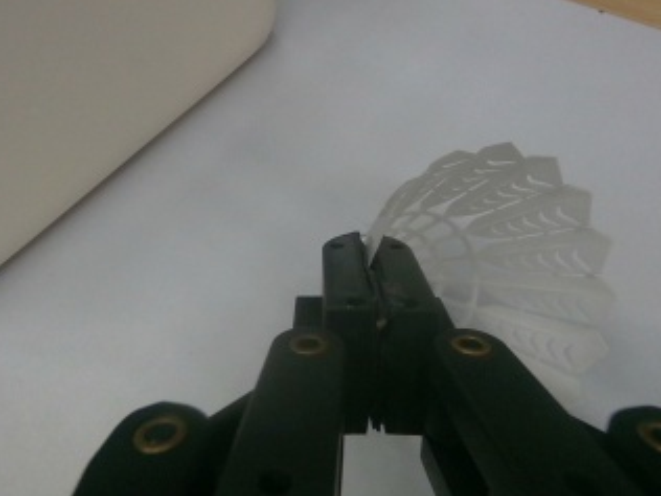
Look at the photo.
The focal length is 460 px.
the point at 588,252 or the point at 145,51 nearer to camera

the point at 588,252

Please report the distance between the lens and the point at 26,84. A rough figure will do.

15 cm

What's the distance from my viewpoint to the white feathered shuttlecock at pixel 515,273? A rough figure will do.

14 cm

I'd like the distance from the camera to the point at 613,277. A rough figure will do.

18 cm

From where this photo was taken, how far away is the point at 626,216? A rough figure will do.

19 cm

